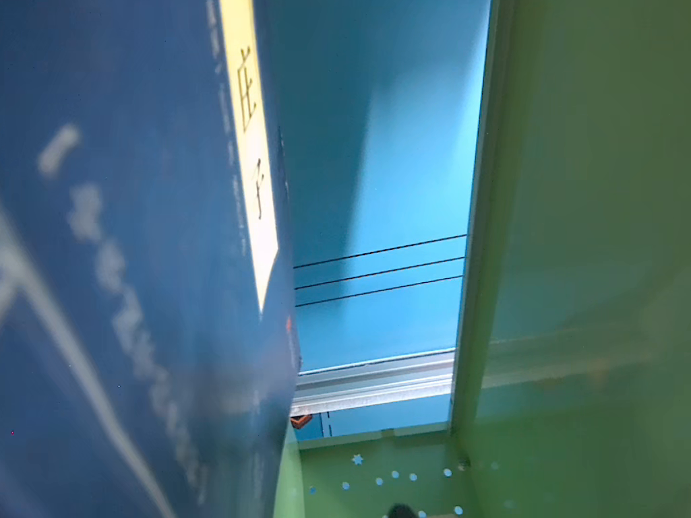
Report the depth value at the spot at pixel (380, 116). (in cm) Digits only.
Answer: 31.8
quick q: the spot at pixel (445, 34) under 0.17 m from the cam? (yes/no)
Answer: No
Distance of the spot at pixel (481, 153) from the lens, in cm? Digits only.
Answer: 23.9
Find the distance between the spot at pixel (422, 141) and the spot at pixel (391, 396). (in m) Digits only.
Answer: 0.407
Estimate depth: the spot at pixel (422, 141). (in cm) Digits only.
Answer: 34.3
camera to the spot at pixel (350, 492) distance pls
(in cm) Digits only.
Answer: 39.7
